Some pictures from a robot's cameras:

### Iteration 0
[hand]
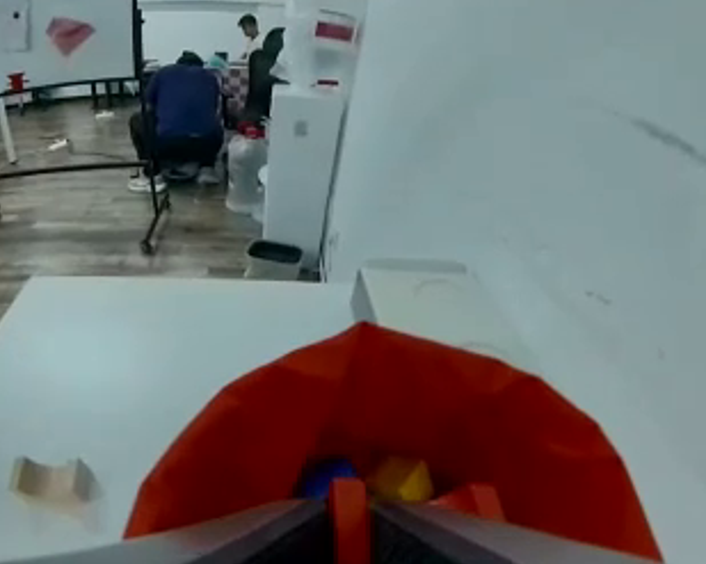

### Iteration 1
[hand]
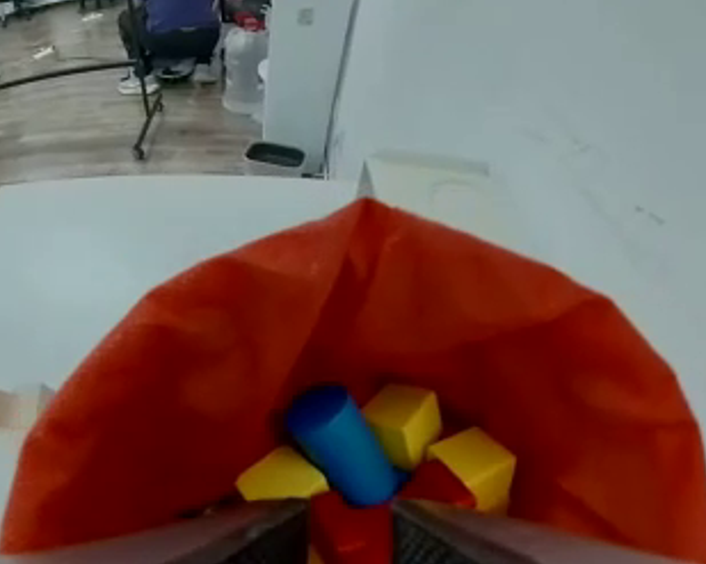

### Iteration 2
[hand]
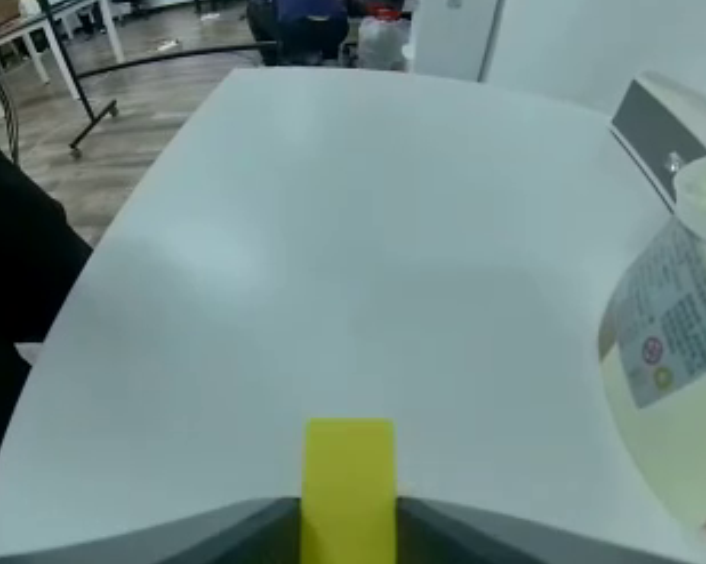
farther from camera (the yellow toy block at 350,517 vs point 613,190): point 613,190
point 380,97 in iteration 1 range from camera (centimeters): 79.5
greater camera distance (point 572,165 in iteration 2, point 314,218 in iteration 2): point 572,165 in iteration 2
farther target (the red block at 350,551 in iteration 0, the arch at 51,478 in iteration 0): arch
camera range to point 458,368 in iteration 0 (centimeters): 13.9
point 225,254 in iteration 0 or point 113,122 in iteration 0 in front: point 225,254 in iteration 0
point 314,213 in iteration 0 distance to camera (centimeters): 158.6
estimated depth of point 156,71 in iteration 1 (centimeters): 188.7
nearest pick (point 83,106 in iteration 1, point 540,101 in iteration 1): point 540,101 in iteration 1
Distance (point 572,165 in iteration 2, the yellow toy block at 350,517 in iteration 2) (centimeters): 31.8
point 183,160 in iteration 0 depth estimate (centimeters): 216.3
